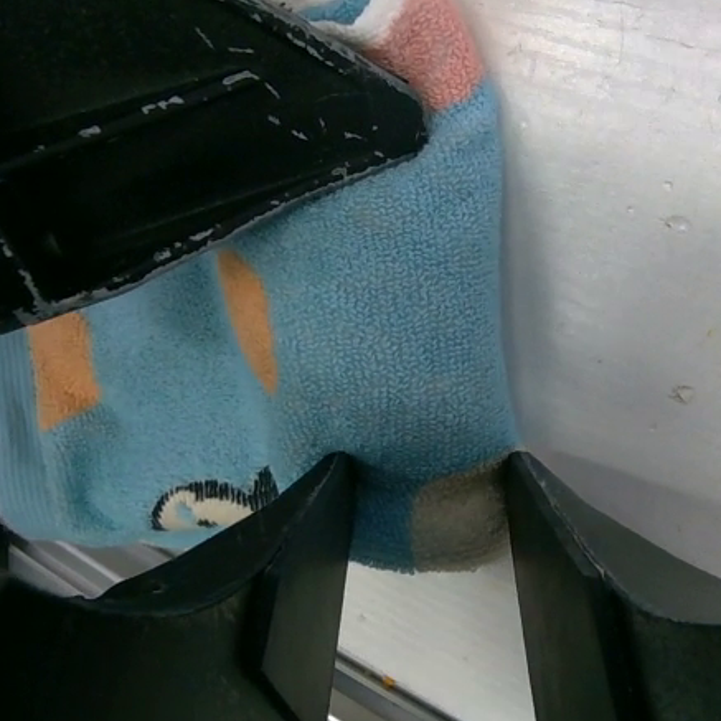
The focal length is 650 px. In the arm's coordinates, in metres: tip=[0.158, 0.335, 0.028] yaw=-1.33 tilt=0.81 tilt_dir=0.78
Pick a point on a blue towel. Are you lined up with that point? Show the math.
Blue towel: pixel (155, 411)
Going straight down, the gripper lands at: (429, 467)
Error right in the picture ≈ -0.079 m
Error up in the picture ≈ 0.006 m
Picture right, in the arm's axes = (cos(yaw), sin(yaw)) = (cos(-1.33), sin(-1.33)) = (0.238, -0.971)
Picture up, in the arm's axes = (-sin(yaw), cos(yaw)) = (0.971, 0.238)
Move = error right * picture right + error up * picture up = -0.079 * (0.238, -0.971) + 0.006 * (0.971, 0.238) = (-0.013, 0.078) m
Goal = tip + move = (0.158, 0.335) + (-0.013, 0.078) = (0.145, 0.413) m
Distance to move = sqrt((-0.013)^2 + 0.078^2) = 0.079 m
Lined up (within 0.02 m)? 0.079 >= 0.02, so no
